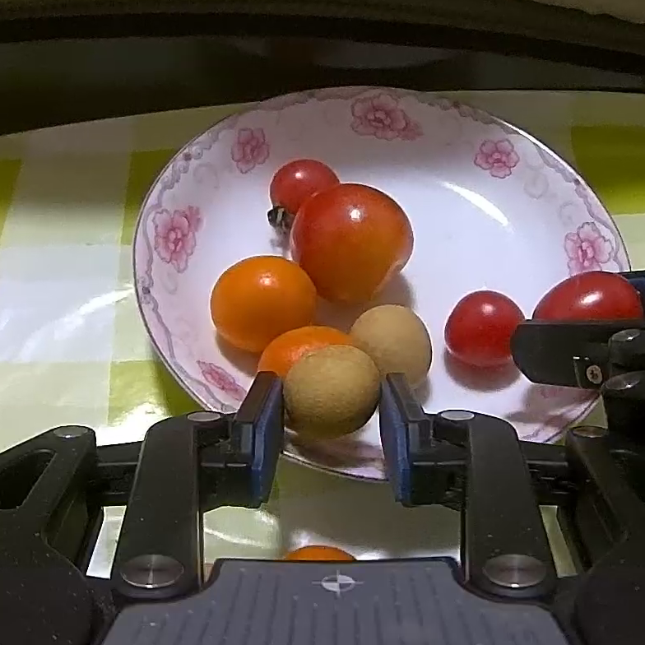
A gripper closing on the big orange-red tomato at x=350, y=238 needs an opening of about 39 mm.
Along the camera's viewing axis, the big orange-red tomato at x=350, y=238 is 205 mm out.
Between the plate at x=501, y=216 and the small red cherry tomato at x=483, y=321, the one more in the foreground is the small red cherry tomato.
